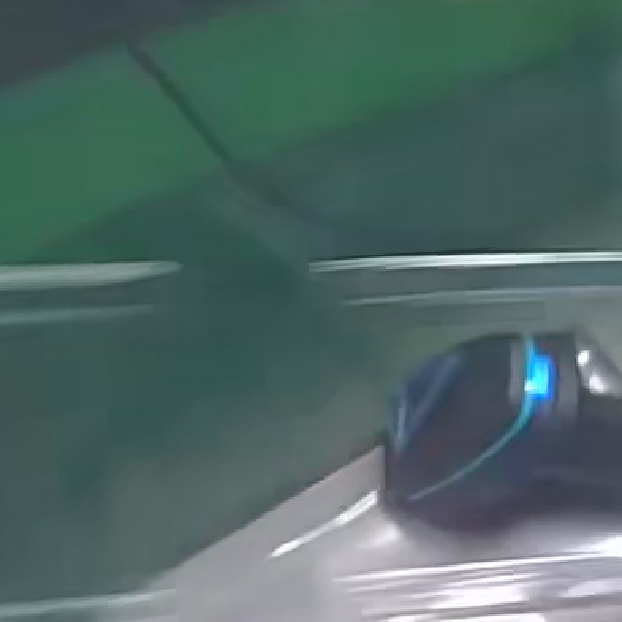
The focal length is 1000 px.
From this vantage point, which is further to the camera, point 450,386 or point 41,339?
point 41,339

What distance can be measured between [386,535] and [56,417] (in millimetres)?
186

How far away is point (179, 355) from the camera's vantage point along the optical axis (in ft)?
1.808

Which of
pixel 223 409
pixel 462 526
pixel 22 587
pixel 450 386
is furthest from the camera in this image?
pixel 223 409

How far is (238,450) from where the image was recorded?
1.863 feet

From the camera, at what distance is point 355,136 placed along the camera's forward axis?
0.553 m

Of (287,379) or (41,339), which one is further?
(287,379)

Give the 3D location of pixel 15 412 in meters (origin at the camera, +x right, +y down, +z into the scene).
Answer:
(-0.146, 0.050, 0.506)

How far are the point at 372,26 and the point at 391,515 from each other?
0.266 meters

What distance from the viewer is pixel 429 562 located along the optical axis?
0.439 metres

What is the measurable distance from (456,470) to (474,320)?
6.79 inches

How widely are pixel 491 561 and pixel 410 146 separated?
234mm

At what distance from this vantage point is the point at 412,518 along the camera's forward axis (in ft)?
1.449

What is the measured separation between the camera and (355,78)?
0.550 metres

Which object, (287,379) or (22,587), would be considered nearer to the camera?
(22,587)

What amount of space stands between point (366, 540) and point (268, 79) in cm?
25.0

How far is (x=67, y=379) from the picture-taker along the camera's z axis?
0.522 m

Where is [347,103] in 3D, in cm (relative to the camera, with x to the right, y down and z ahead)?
(2.0, -11.4, 55.0)

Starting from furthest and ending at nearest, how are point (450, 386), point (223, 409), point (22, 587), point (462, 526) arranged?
point (223, 409) > point (22, 587) > point (462, 526) > point (450, 386)

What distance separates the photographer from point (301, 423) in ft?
1.891

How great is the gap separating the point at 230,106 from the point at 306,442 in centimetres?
19.3

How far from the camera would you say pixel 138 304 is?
0.537 m

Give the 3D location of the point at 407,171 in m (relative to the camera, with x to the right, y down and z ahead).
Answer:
(0.054, -0.077, 0.554)
